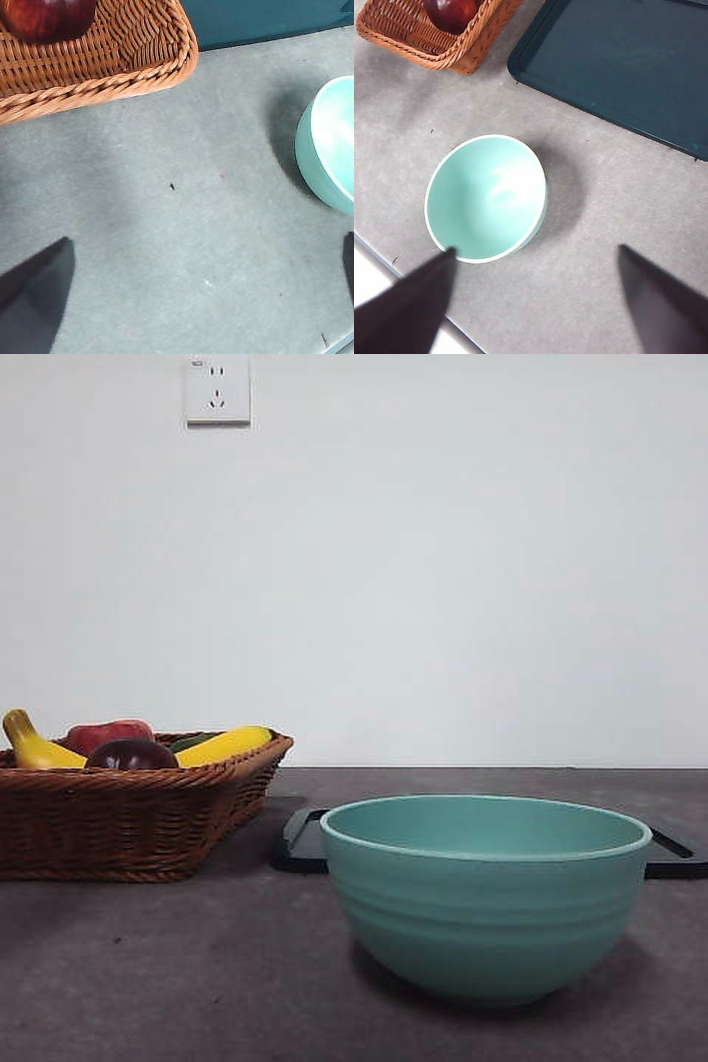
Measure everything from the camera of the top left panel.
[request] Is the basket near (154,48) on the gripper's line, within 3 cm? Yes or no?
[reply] no
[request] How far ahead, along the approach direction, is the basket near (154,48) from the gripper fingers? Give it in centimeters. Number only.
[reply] 22.3
